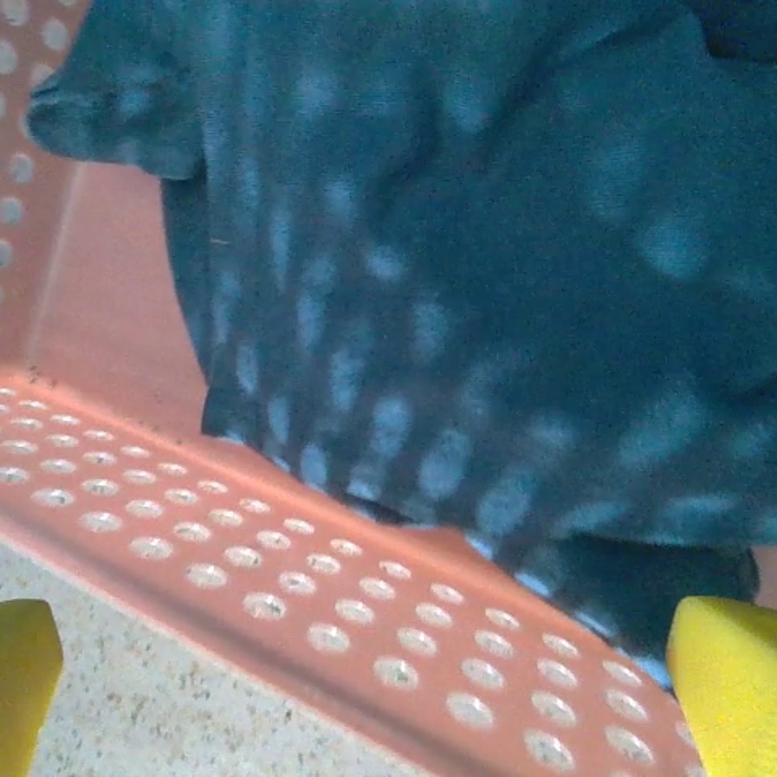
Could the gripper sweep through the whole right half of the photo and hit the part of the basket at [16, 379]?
No
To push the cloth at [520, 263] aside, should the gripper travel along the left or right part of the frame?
Right
